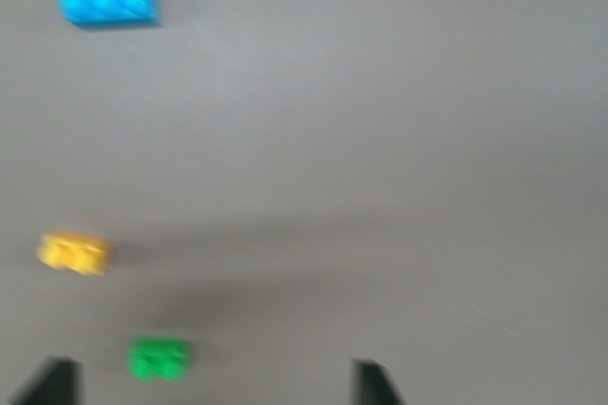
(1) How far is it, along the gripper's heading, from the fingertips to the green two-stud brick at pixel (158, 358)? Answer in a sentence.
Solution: In the pointing direction, the distance still to close between the jaws and the green two-stud brick at pixel (158, 358) is 0.391 m.
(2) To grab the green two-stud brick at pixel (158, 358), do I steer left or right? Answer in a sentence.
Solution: The side of the gripper that the green two-stud brick at pixel (158, 358) is on is the left.
